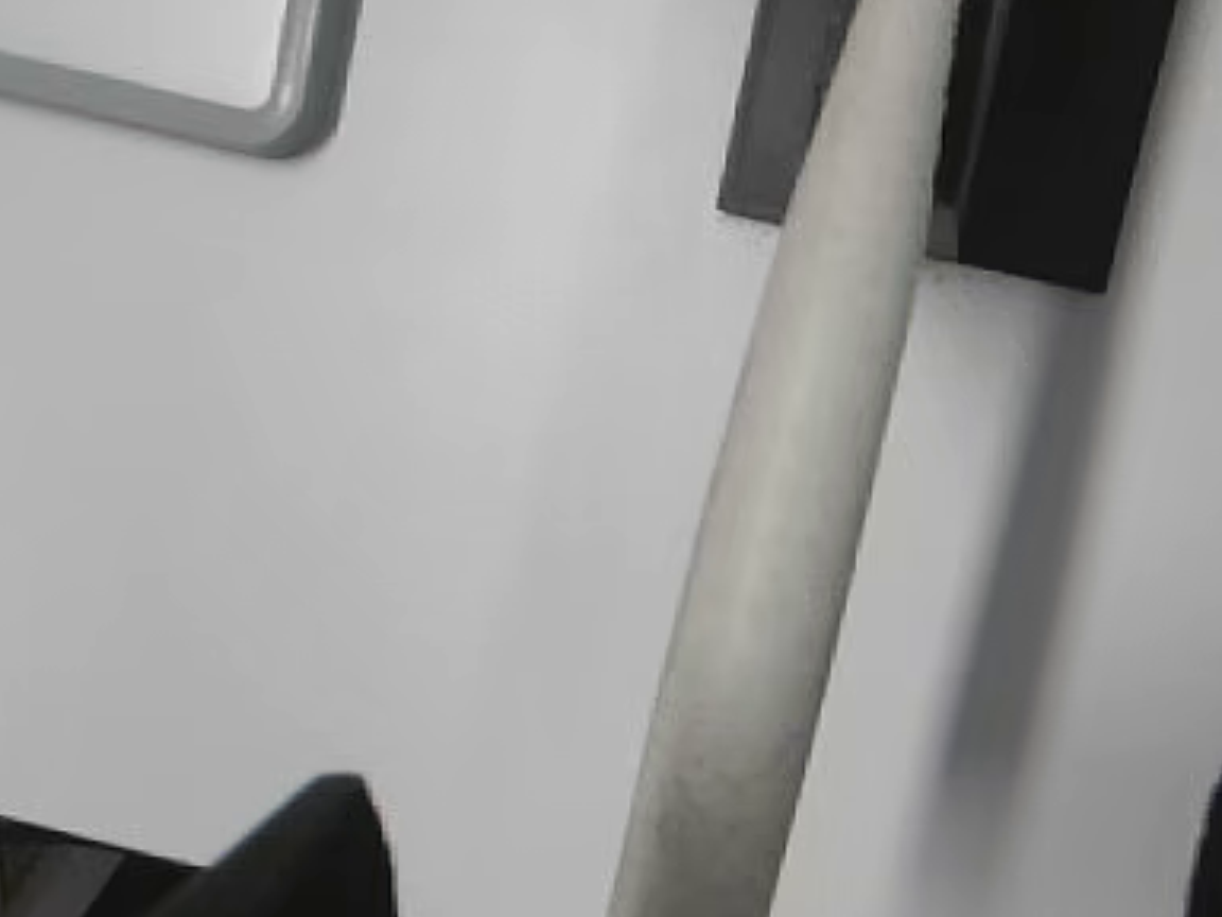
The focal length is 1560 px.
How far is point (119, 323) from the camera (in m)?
0.32
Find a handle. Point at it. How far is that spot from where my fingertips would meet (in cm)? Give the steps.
Where the fingertips would meet: pixel (796, 888), depth ~ 12.1 cm
Handle: pixel (787, 501), depth ~ 17.0 cm
Ahead = object depth - fingertip depth = 17.0 - 12.1 = 4.9 cm
Right of the fingertips ~ -0.1 cm
Down from the fingertips ~ -3.2 cm
Distance = sqrt(ahead**2 + right**2 + down**2) = sqrt(4.9**2 + (-0.1)**2 + (-3.2)**2) = 5.9 cm
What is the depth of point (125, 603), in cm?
33.0
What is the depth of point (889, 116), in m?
0.17
